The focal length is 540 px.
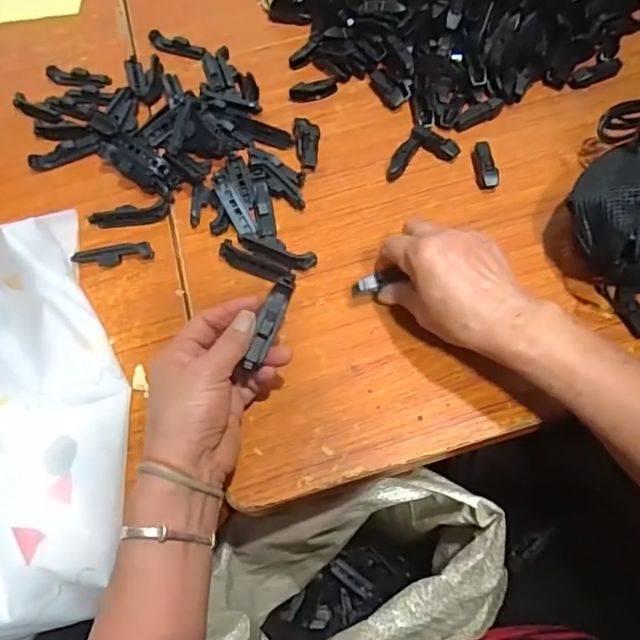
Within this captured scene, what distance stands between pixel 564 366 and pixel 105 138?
1.558 ft

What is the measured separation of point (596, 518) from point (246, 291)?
360mm

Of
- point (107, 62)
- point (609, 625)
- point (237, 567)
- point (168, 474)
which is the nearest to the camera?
point (168, 474)

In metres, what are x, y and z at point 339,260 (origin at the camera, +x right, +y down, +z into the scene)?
(0.018, -0.054, 0.487)

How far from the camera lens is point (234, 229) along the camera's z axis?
500 mm

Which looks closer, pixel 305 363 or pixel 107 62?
pixel 305 363

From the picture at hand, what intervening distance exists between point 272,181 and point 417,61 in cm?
21.3

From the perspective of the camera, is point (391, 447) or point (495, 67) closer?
point (391, 447)

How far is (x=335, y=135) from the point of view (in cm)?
55.4

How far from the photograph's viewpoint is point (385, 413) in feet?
1.369

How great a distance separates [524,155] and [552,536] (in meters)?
0.351

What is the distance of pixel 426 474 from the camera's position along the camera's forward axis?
476 millimetres

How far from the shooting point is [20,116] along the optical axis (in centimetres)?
59.4

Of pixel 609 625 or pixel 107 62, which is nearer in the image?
pixel 609 625

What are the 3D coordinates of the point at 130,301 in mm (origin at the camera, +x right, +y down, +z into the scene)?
(-171, -17, 485)

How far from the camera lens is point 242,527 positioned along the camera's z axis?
504 mm

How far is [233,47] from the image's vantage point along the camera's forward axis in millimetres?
616

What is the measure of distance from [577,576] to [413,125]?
43.6 centimetres

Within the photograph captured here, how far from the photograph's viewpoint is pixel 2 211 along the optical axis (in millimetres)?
548

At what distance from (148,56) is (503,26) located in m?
0.394

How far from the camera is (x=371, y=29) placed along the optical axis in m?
0.583

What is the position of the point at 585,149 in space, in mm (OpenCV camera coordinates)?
(257, -165, 519)

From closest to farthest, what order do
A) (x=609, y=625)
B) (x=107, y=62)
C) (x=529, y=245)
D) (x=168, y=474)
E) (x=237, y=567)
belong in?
(x=168, y=474) → (x=609, y=625) → (x=529, y=245) → (x=237, y=567) → (x=107, y=62)
